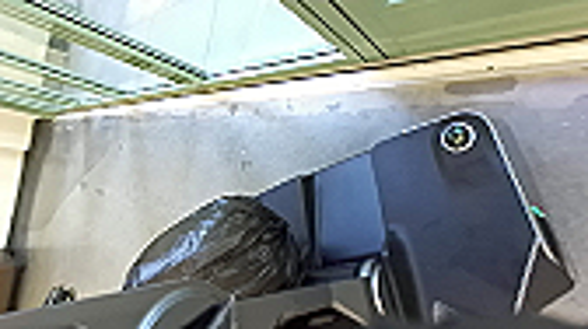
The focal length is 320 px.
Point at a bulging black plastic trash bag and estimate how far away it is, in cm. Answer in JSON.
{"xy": [229, 246], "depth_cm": 53.1}
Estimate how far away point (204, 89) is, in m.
1.55
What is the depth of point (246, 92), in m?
1.39
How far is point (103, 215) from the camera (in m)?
2.19
